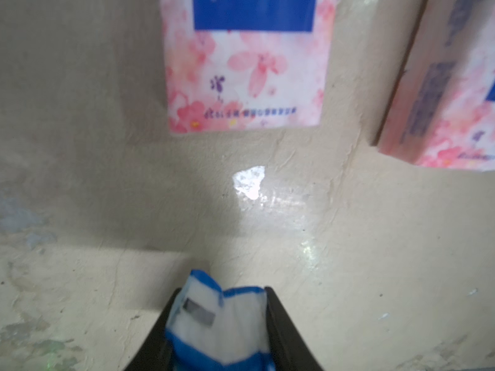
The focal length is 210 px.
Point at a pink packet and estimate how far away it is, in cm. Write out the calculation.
Pixel: (247, 52)
Edges: (165, 66), (326, 66)
Size in the image = 326 − 165 = 161 px
True size ≈ 4.6 cm
Depth = focal length × true size ÷ size in the image = 210 × 4.6 ÷ 161 = 6.0 cm
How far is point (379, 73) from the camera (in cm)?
9.3
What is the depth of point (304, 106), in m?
0.064
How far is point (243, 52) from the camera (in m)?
0.054
